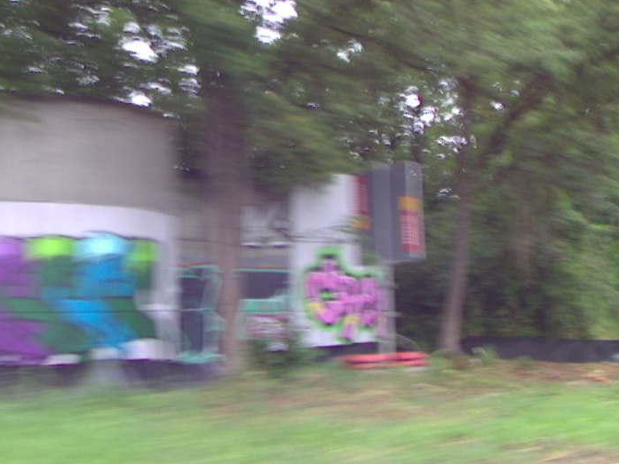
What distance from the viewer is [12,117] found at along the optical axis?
11893mm

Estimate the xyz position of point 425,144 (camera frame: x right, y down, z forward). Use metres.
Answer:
(3.70, -2.79, 31.24)

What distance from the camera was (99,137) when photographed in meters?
12.6

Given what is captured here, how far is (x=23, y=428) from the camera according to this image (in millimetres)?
7638

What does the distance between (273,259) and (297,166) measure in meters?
2.05

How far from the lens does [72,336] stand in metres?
12.1

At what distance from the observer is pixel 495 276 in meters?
22.8

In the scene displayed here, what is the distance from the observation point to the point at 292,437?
792 centimetres

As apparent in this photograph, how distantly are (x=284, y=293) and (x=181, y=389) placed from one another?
8.19m

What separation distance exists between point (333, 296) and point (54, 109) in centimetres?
957

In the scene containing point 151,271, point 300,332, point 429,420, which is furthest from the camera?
point 300,332

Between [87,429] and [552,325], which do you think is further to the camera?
[552,325]

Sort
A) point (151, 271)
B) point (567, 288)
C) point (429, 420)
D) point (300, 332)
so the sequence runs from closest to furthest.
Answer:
point (429, 420) → point (151, 271) → point (300, 332) → point (567, 288)

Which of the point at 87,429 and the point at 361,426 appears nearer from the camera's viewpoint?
the point at 87,429

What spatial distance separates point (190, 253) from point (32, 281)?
24.9 ft

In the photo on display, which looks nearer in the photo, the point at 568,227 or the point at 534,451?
the point at 534,451

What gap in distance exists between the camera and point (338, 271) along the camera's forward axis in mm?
20418

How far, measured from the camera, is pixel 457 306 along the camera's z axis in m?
20.2

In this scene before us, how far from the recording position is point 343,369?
45.1 feet

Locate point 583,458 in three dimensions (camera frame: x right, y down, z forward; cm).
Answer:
(237, 195, 837)

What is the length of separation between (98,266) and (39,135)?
199 cm

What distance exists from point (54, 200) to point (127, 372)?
104 inches

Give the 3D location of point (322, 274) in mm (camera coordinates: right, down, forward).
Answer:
(235, 927, 20268)
